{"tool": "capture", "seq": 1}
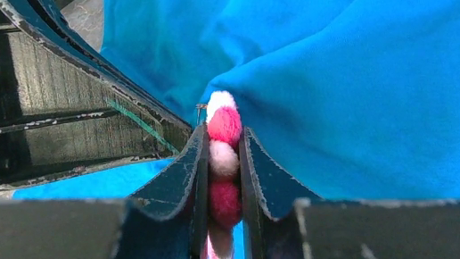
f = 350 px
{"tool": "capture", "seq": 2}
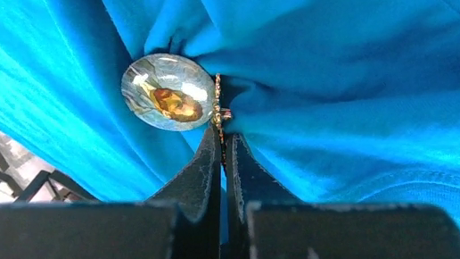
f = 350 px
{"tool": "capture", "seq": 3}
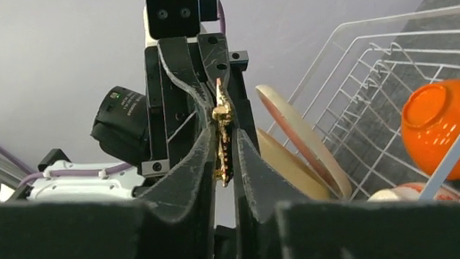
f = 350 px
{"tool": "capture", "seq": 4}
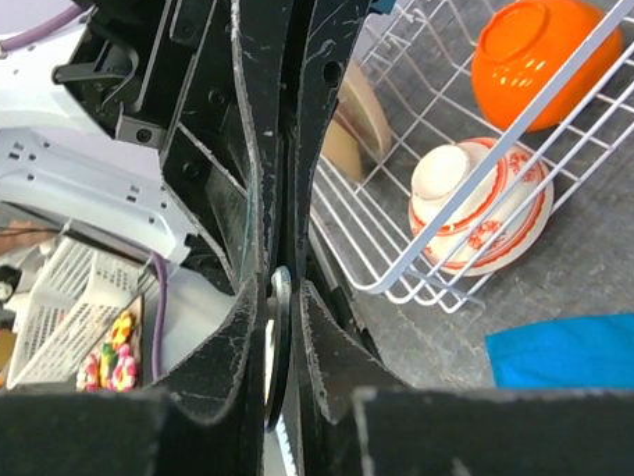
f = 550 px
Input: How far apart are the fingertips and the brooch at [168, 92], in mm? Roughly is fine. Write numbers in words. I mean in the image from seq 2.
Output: thirty-one millimetres
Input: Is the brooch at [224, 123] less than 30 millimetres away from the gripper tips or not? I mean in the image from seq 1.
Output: yes
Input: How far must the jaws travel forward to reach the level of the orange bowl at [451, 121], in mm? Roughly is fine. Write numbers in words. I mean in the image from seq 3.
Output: one hundred ten millimetres
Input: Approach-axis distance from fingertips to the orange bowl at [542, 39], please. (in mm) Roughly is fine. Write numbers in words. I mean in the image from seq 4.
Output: two hundred sixty-nine millimetres
